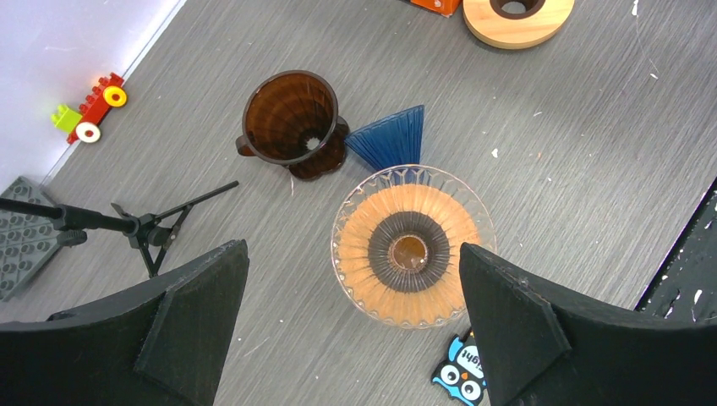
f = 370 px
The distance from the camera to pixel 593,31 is 41.5 cm.
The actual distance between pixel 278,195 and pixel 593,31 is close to 41.7 cm.
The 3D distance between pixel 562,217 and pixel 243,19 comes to 49.6 cm.
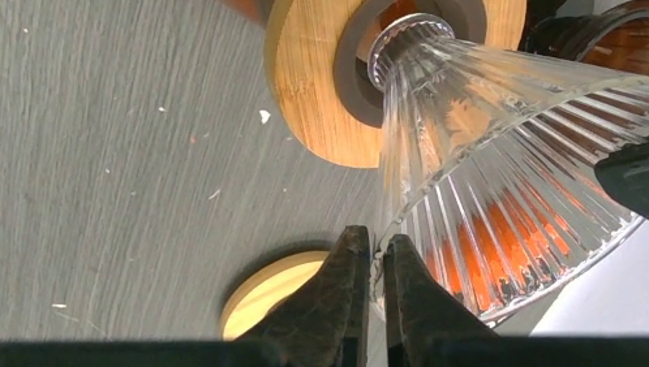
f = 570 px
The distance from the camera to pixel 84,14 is 28.4 cm.
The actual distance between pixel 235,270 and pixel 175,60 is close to 18.4 cm.
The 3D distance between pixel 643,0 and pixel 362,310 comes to 37.7 cm.
